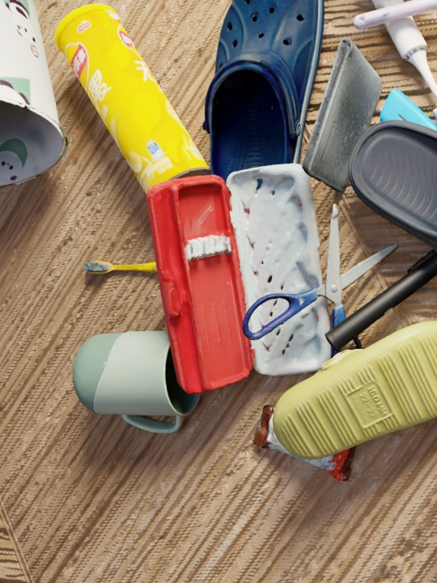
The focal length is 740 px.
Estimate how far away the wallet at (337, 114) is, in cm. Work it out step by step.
Edges: (363, 56), (324, 183)
Real span across the view ≈ 12.2 cm
Apparent span = √((363 − 324)² + (183 − 56)²) = 133 px
Distance from the camera = focal length × real span / apparent span = 740 × 12.2 / 133 = 67.9 cm
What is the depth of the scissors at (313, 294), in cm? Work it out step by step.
Edges: (338, 214), (242, 330)
Real span across the view ≈ 14.0 cm
Apparent span = √((338 − 242)² + (330 − 214)²) = 151 px
Distance from the camera = focal length × real span / apparent span = 740 × 14.0 / 151 = 68.6 cm
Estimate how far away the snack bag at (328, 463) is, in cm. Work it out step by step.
Edges: (258, 423), (352, 462)
Real span across the view ≈ 9.8 cm
Apparent span = √((352 − 258)² + (462 − 423)²) = 102 px
Distance from the camera = focal length × real span / apparent span = 740 × 9.8 / 102 = 71.1 cm
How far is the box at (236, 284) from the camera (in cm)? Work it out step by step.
Edges: (209, 174), (239, 381)
Real span across the view ≈ 19.6 cm
Apparent span = √((239 − 209)² + (381 − 174)²) = 209 px
Distance from the camera = focal length × real span / apparent span = 740 × 19.6 / 209 = 69.4 cm
